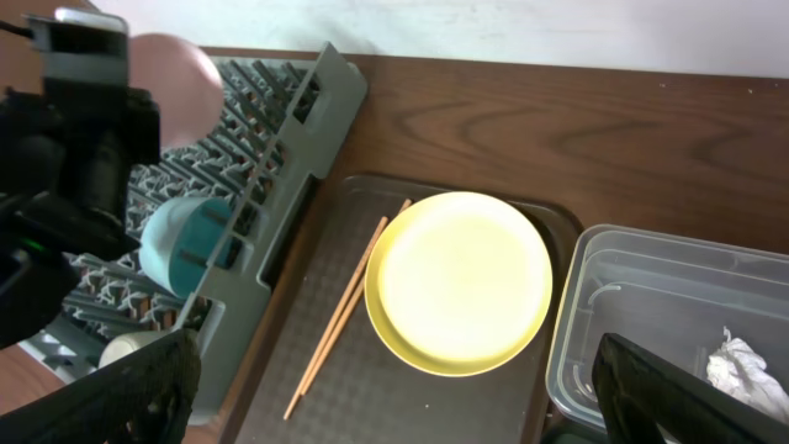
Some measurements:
The horizontal and vertical correction to target the white tissue near x=737, y=376 is 0.254 m to the right and 0.154 m down.
The forward distance from the fingertips along the tool axis to the white tissue near x=737, y=376 is 0.147 m.
To be level with the plate near x=459, y=283, the gripper must still advance 0.274 m.
With respect to the fingers, the plate near x=459, y=283 is located on the right.
